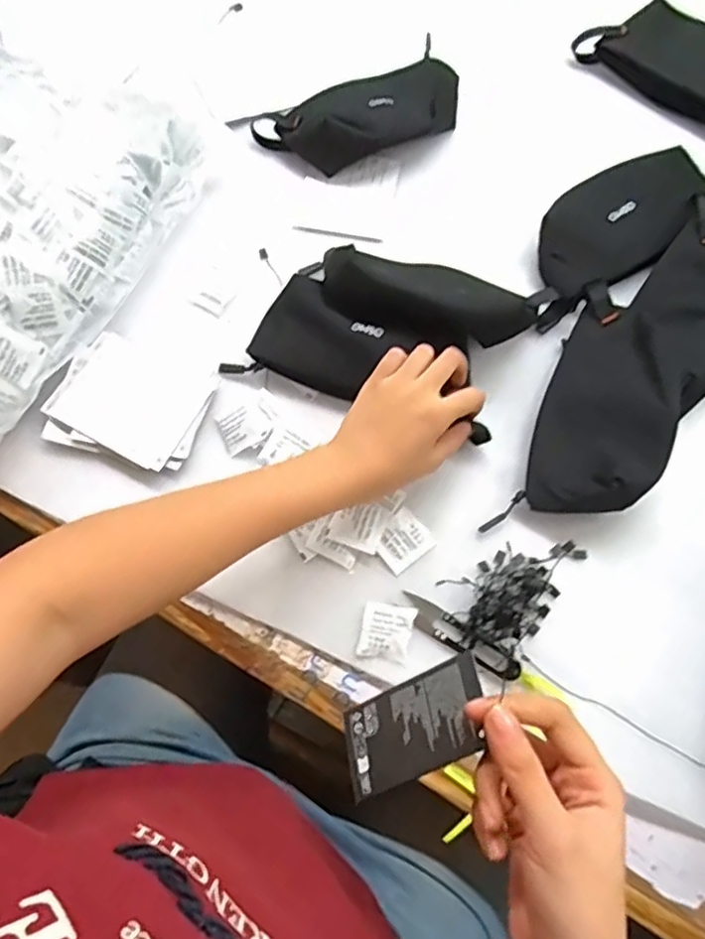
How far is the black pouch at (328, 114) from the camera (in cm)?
64.2
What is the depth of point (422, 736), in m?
0.335
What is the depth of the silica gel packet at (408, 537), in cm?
51.0
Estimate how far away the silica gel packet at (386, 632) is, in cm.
48.2
